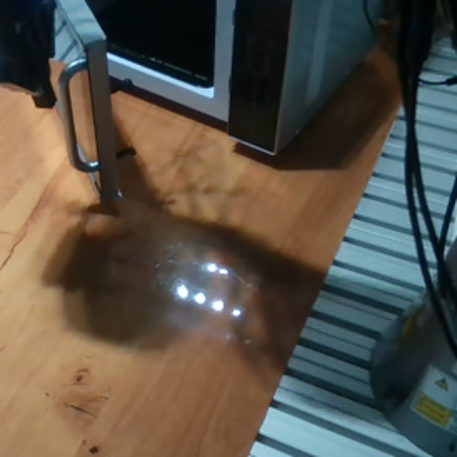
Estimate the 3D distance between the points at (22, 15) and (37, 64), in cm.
6.9
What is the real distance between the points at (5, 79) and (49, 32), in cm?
9.9
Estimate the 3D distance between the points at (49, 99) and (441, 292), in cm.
44.4
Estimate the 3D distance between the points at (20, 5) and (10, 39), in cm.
3.7
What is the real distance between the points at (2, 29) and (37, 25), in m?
0.05
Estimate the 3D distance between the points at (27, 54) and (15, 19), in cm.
5.4
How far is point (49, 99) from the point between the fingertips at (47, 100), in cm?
1.9
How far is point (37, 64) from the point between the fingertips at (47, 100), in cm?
7.0
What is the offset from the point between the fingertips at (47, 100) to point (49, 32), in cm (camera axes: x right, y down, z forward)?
0.6, -6.5, -3.8
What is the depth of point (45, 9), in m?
0.80
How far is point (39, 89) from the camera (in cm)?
81.3
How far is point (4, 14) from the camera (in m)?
0.71
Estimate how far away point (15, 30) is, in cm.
74.4
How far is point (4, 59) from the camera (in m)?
0.74
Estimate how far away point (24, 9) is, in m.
0.72
